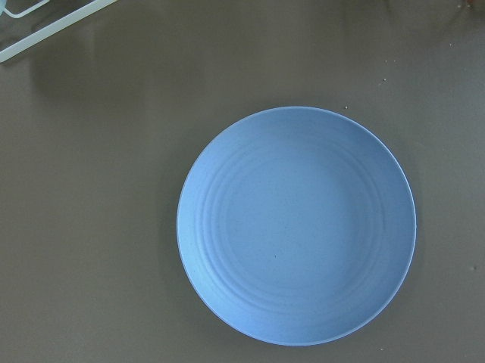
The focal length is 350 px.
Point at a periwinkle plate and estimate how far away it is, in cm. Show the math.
Position in the image: (295, 228)
Opposite edges: (176, 226), (416, 226)
Span in pixels = 416 - 176 = 240 px
Physical span ≈ 22.9 cm
Distance = focal length · physical span / span in pixels = 350 · 22.9 / 240 = 33.4 cm
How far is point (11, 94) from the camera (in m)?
0.368
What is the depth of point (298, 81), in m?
0.364
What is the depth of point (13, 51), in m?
0.365
